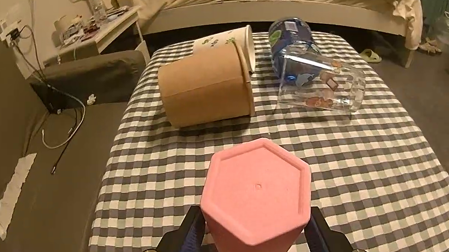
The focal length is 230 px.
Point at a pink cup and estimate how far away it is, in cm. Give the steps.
Location: (259, 208)
Edges: (201, 197), (310, 212)
Size in the image = √((310 - 201)² + (212 - 197)²) = 110 px
True size ≈ 4.6 cm
Distance = focal length · true size / size in the image = 230 · 4.6 / 110 = 9.6 cm
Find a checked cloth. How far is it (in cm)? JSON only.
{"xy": [355, 167], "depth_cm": 21.5}
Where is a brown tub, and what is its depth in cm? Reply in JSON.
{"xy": [207, 89], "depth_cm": 20.5}
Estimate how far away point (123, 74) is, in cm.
59.3
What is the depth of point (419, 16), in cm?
98.9
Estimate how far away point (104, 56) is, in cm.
58.6
